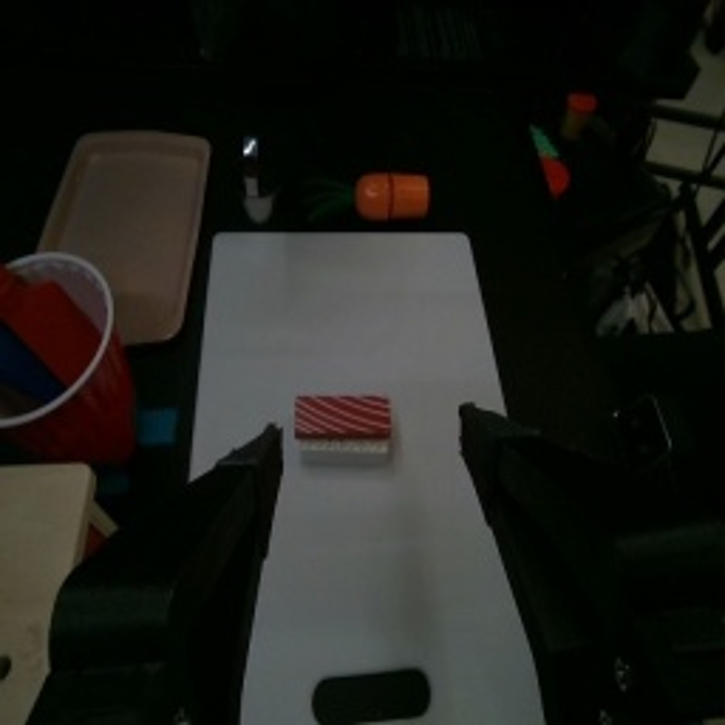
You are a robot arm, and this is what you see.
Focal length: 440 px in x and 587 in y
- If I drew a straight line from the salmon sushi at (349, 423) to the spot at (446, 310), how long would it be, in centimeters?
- About 15 cm.
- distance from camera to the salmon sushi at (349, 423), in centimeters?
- It's roughly 35 cm from the lens.
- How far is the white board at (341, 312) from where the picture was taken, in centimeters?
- Depth: 43 cm.
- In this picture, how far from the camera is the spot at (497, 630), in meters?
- 0.32 m or so.
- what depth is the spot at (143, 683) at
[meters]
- The spot at (143, 683) sits about 0.07 m away.
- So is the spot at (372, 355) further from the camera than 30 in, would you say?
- no
